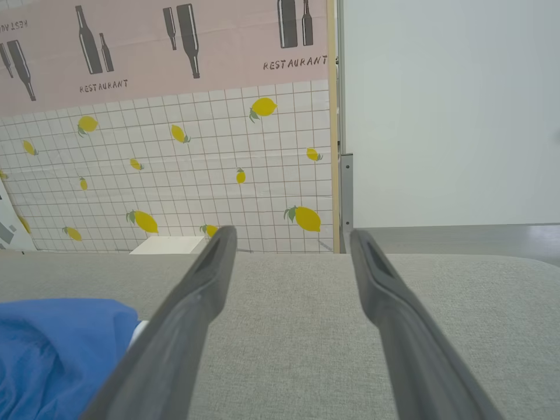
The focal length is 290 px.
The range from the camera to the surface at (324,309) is 0.322 m.
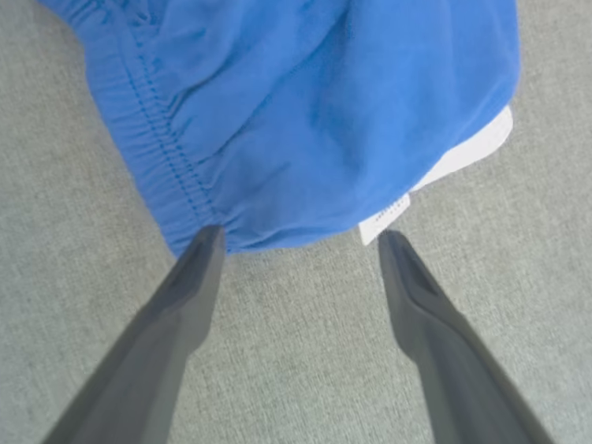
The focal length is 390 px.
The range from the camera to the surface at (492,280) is 0.196 m.
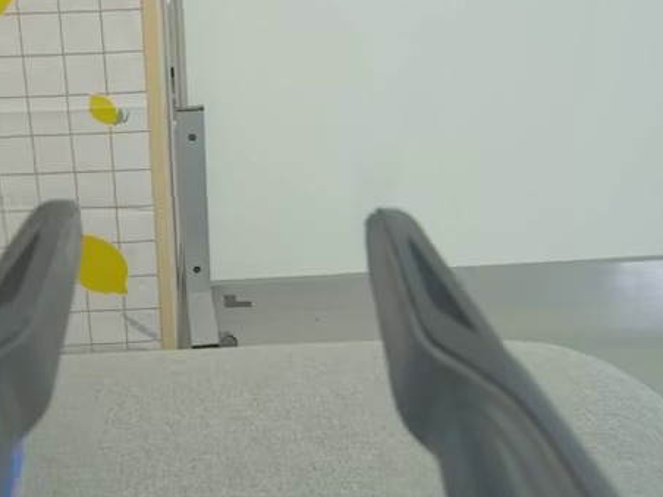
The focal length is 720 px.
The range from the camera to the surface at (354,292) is 1.232 m.
